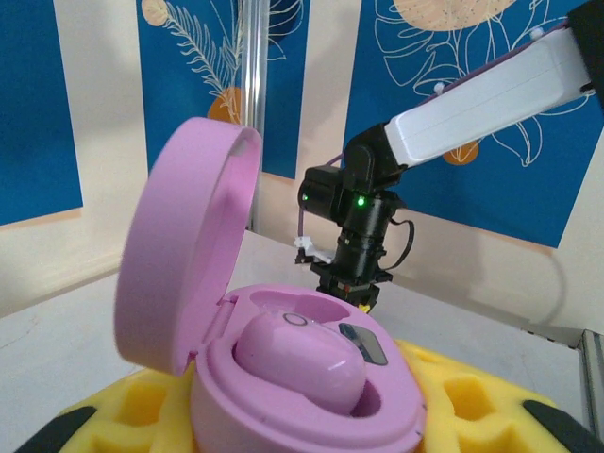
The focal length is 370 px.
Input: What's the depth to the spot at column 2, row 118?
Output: 19.0 inches
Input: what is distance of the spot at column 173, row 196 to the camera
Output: 2.6 inches
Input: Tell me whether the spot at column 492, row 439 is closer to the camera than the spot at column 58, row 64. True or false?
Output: true
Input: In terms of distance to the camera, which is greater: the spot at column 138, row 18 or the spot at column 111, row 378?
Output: the spot at column 138, row 18
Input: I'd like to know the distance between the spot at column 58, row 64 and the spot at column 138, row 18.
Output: 6.1 inches
